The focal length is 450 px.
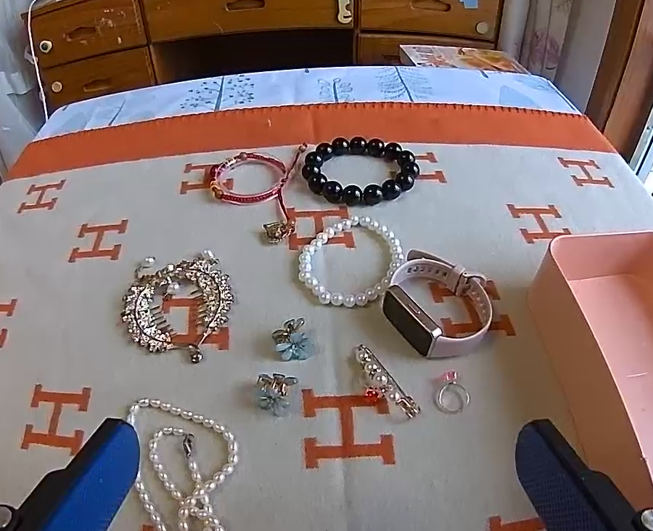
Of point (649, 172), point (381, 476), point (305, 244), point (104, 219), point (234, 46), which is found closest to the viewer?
point (381, 476)

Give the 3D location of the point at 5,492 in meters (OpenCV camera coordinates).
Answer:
(-0.190, 0.130, 0.187)

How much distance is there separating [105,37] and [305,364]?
105.2cm

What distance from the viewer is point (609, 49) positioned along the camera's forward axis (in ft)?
2.308

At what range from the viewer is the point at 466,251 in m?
0.305

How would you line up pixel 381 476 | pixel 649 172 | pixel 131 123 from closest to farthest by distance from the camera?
pixel 381 476 → pixel 131 123 → pixel 649 172

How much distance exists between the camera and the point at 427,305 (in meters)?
0.274

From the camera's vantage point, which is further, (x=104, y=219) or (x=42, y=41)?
(x=42, y=41)

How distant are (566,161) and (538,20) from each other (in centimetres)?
71.8

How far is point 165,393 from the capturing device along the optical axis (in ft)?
0.774

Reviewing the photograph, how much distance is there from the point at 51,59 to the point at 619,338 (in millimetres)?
1276

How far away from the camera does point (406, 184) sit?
34.3cm

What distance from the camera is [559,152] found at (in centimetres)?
39.5

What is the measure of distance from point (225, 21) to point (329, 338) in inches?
36.57

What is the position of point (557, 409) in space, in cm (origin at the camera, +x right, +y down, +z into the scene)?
(13.3, 8.0, 22.2)

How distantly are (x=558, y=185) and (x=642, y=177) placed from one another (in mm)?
735

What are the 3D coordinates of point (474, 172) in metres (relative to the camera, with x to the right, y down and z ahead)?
(0.128, -0.082, 0.368)

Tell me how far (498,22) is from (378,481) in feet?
3.433

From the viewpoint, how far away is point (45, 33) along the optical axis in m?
0.857

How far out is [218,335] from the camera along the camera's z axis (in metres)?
0.262

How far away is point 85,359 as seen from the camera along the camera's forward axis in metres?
0.250

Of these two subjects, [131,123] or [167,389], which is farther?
[131,123]
